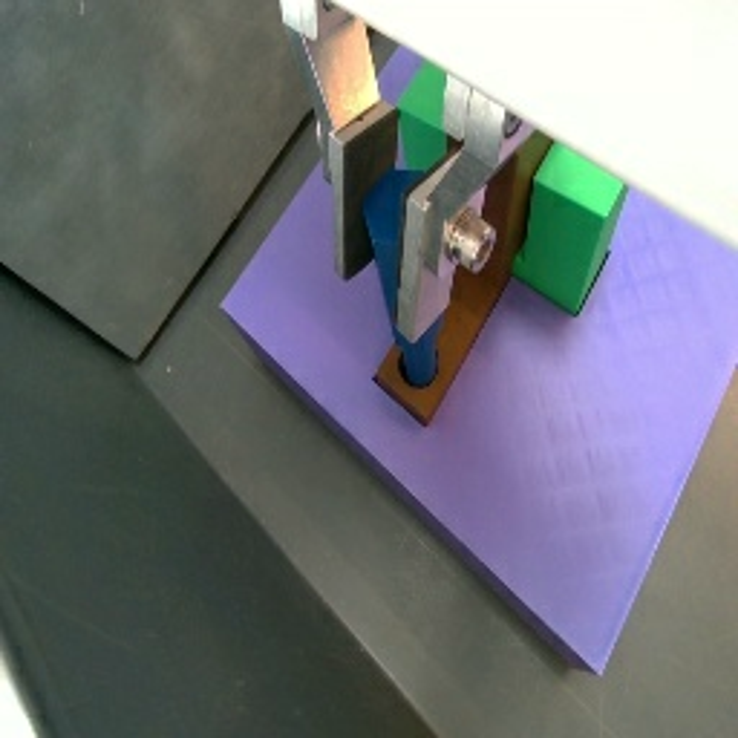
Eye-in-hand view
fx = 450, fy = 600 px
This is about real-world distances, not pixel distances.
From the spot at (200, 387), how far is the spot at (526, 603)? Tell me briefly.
Around 23.3 centimetres.

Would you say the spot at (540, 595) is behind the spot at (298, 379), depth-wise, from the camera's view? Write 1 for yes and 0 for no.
0

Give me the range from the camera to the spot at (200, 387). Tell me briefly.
Close to 31.7 centimetres.

